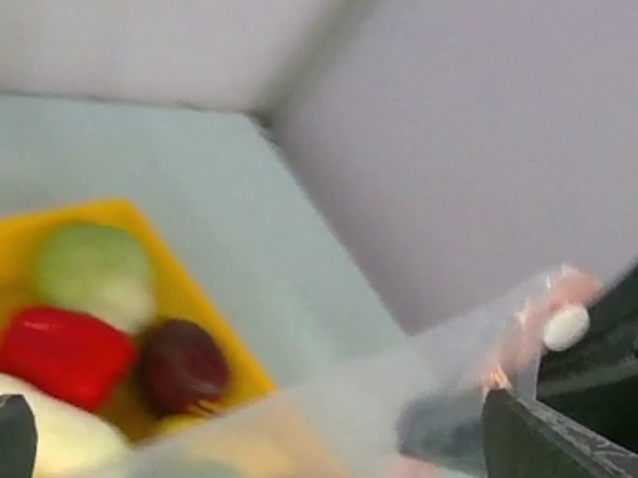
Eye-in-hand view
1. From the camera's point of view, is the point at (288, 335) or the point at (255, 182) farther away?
the point at (255, 182)
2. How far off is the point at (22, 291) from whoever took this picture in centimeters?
60.3 centimetres
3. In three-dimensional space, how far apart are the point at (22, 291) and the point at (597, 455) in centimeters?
56.2 centimetres
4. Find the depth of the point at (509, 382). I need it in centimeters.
24.3 centimetres
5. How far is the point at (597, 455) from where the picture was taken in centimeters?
11.3 centimetres
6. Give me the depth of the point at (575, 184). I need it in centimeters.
85.1 centimetres
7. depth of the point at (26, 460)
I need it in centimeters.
13.8 centimetres
